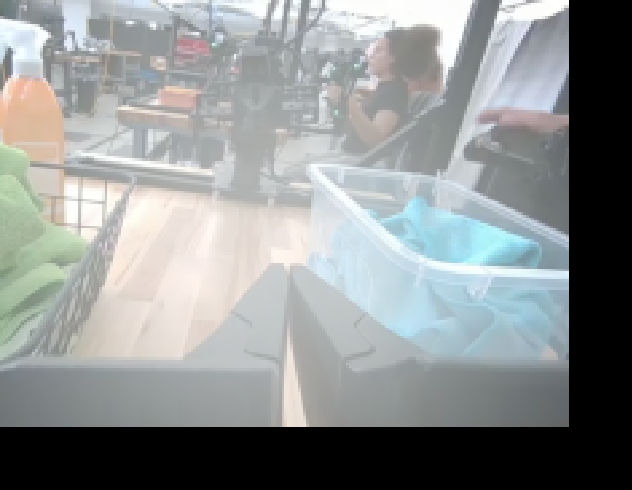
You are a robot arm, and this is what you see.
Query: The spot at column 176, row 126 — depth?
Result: 171.3 centimeters
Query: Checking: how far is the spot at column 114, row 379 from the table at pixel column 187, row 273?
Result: 44.9 centimeters
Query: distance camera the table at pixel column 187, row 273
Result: 46.6 centimeters
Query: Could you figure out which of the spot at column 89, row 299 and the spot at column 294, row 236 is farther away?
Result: the spot at column 294, row 236
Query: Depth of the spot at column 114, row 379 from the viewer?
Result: 3.4 centimeters
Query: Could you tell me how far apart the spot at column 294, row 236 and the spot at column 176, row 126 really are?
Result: 127.0 centimeters
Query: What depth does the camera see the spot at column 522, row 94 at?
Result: 296.5 centimeters
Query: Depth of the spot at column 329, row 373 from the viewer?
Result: 6.9 centimeters
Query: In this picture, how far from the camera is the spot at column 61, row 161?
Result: 48.9 centimeters
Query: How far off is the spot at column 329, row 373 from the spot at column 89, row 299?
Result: 33.2 centimeters
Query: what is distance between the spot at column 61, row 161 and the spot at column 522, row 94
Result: 331.6 centimeters
